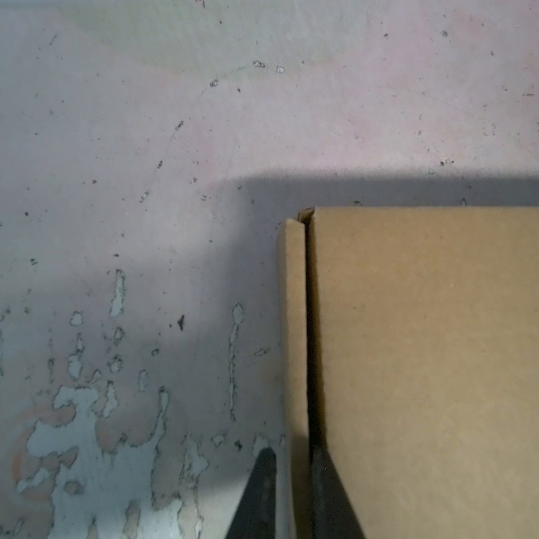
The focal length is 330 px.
Is the cardboard at 531,362 on the gripper's right or left side?
Answer: Right!
How far is the cardboard at 531,362 from the tool's pointing line, up or down, in the wrist camera image?
Answer: Looks like 1.0 centimeters up.
How far does the cardboard at 531,362 lie from the point of view of this shot?
Answer: I'd say 11.4 centimeters.
